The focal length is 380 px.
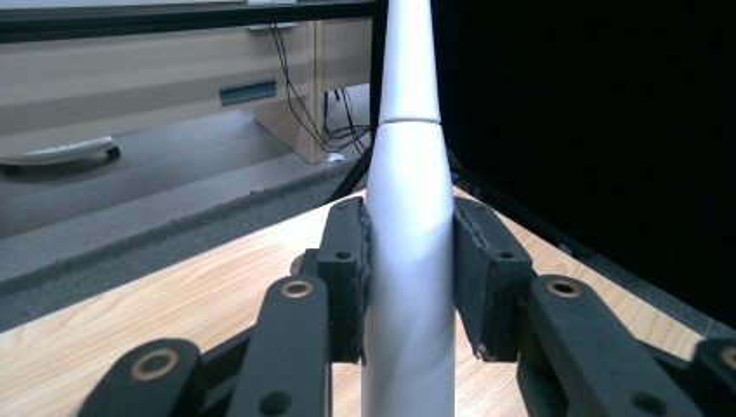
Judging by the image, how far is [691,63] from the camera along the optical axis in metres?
0.479

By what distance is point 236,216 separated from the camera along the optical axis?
1431 mm

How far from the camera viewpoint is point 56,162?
1.519 metres

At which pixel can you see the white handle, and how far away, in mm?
[408, 261], 92 mm

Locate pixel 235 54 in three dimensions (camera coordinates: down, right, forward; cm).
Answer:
(-53.1, -45.8, 129.2)

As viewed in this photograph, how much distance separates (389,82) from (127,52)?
4.228 ft

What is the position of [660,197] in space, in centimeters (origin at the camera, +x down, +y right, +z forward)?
(-1.7, 43.7, 55.9)

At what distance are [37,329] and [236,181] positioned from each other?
134.2cm

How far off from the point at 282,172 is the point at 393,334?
165.7 cm

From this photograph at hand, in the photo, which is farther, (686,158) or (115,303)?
(686,158)

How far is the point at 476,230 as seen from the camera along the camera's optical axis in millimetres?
86

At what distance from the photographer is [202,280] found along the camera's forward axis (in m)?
0.368

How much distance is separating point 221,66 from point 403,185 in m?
1.384

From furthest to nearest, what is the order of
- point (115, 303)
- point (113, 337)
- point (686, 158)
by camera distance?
point (686, 158) > point (115, 303) > point (113, 337)

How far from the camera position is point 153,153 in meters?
1.727

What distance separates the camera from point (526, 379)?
0.072 metres

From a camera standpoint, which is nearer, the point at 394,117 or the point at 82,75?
the point at 394,117

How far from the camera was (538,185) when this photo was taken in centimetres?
71.4
